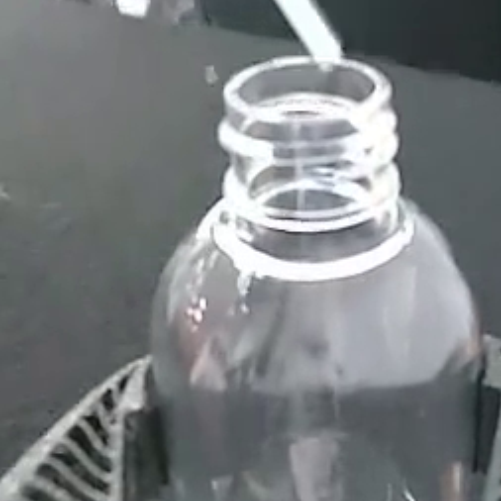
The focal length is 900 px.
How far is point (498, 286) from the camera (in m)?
0.374
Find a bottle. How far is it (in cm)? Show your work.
Location: (317, 343)
Endpoints: (151, 389), (476, 389)
Size in the image = 476 − 151 = 325 px
True size ≈ 4.4 cm
Distance from the camera = focal length × true size / size in the image = 900 × 4.4 / 325 = 12.2 cm
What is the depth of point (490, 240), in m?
0.398
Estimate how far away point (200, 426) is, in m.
0.118
